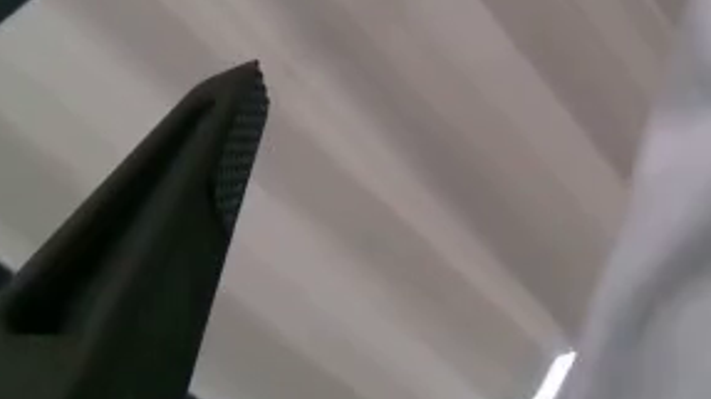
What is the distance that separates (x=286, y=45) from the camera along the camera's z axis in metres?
1.031

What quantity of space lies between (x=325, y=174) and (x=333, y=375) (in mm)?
343

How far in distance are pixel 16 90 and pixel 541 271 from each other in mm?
802

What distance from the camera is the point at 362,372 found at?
4.299 feet

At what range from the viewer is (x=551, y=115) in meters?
1.199

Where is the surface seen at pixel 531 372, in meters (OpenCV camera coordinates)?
(0.310, 0.303, 1.416)

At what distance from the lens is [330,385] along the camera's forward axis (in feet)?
4.272

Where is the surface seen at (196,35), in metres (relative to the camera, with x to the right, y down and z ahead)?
(-0.184, -0.196, 0.994)

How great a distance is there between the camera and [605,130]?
4.062 ft

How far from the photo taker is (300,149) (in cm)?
110.7

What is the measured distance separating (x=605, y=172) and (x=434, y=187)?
0.298 meters

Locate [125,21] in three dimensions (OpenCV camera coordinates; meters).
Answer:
(-0.257, -0.205, 0.962)

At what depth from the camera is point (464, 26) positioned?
1.095m

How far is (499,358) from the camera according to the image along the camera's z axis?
4.525 feet

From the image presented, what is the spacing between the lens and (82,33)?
954mm

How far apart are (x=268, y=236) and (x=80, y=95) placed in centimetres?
30.7

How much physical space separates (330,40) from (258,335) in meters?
0.442

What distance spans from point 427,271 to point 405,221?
101 mm
